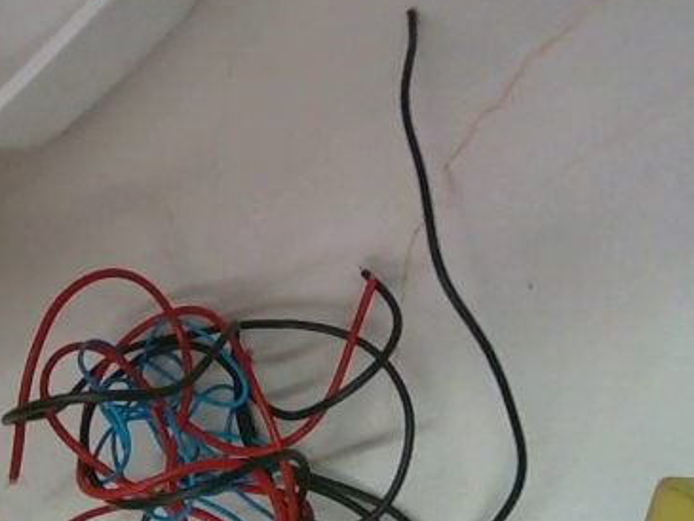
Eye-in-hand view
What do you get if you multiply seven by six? Forty-two
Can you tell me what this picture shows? A tangle of red, black and blue wires lies on a pale surface, with a black wire stretching along the right and parts of a white object and a yellow object at the edges.
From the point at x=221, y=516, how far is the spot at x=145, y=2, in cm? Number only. 19.3
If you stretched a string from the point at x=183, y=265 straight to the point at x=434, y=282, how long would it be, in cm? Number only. 9.8
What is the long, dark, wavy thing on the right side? A black wire
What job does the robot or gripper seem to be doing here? Probably handling or sorting wires
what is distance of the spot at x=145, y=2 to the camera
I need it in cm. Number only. 24.8
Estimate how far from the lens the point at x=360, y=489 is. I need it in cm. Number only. 27.4
